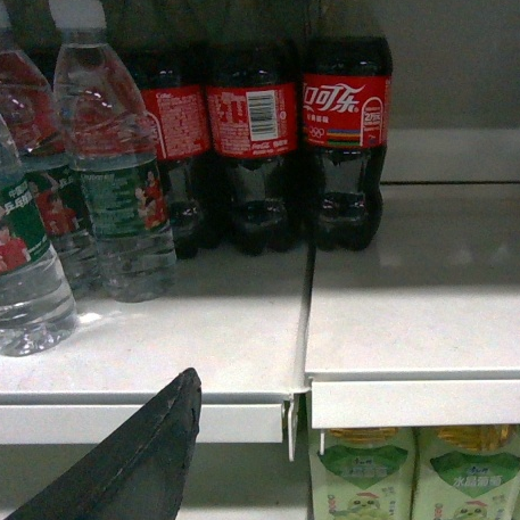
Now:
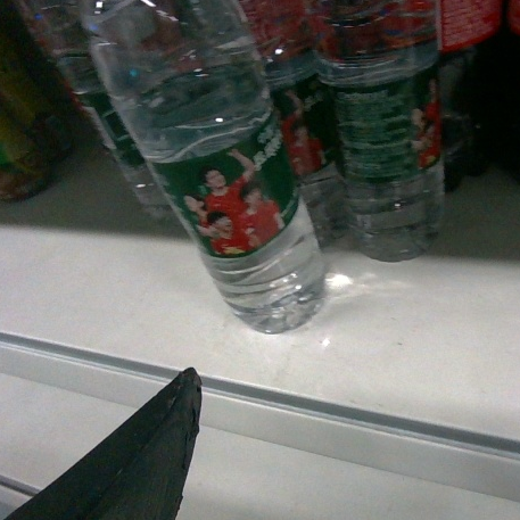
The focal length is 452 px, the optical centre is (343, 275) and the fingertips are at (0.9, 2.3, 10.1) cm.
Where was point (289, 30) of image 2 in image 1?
[45, 136]
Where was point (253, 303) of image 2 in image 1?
[1, 325]
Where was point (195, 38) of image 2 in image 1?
out of view
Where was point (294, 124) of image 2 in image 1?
[50, 196]
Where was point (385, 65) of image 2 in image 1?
[113, 158]
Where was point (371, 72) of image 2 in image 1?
[104, 162]
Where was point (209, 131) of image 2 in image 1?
out of view
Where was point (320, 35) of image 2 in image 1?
[68, 139]
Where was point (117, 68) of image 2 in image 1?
out of view
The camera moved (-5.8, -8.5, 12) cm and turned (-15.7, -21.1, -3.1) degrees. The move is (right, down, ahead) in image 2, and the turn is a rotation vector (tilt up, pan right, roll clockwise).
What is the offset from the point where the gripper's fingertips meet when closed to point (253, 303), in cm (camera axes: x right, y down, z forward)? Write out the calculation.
In image 1: (1, 325)
Lens distortion: small
With the camera's turn undone = (1, 325) rotated by (15.7, 21.1, 3.1) degrees = (213, 189)
Parallax in y = 189 - 303 = -114 px
Pixels from centre = 189 - 275 = -86 px
Depth = (focal length * move down - pixels from centre * move ahead) / parallax = (452 * (-8.5) - (-86) * 12) / (-114) = (-3842 - (-1032)) / (-114) = -2810 / (-114) = 24.6 cm
Right of the camera = (x - centre x) * depth / focal length = (253 - 343) * 24.6 / 452 = -4.9 cm
Down from the camera = (y - centre y) * depth / focal length = (303 - 275) * 24.6 / 452 = 1.5 cm
From the fingertips = (right, down, depth) - fingertips = (-4.9, 1.5, 24.6) - (0.9, 2.3, 10.1) = (-5.8, -0.8, 14.5) cm
Between the fingers? no
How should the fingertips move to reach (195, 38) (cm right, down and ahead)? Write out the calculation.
In image 1: out of view, so can't triangulate
Depth ≈ 15.9 cm
Right of the camera ≈ -5.3 cm
Down from the camera ≈ -8.5 cm
From the fingertips = (right, down, depth) - fingertips = (-5.3, -8.5, 15.9) - (0.9, 2.3, 10.1) = (-6.2, -10.8, 5.8) cm
Between the fingers? no
